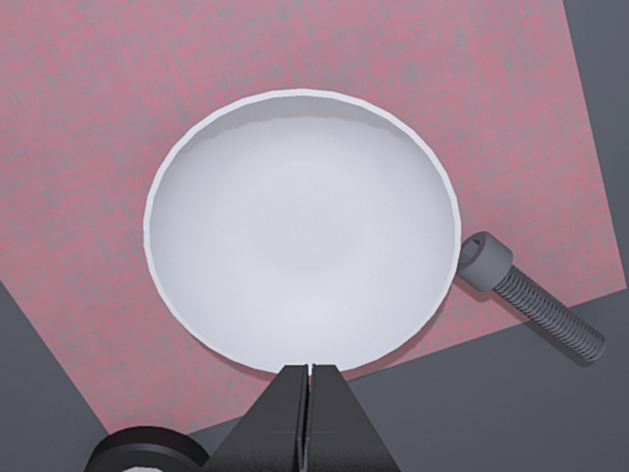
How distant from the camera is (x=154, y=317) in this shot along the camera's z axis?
41.4 cm

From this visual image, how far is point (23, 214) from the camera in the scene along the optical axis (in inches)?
15.15

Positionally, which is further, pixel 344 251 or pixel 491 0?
pixel 344 251

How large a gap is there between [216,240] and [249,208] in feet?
0.087

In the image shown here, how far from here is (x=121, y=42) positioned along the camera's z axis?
343mm

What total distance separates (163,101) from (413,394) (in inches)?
9.79

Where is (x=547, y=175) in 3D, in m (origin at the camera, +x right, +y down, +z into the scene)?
(0.135, -0.035, 0.372)

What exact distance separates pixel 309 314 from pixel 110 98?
167 mm

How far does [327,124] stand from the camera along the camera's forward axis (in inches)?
13.60

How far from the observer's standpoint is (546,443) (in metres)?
0.459

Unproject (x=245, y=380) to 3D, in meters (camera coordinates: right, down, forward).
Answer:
(-0.046, 0.096, 0.435)

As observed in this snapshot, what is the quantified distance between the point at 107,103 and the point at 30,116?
4.3 centimetres

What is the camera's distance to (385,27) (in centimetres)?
33.8

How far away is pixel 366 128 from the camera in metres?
0.340

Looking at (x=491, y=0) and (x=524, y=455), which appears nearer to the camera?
(x=491, y=0)

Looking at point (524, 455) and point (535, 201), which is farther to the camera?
point (524, 455)

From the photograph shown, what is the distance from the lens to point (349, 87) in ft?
1.152

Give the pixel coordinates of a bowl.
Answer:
(302, 231)

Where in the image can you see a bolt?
(525, 294)
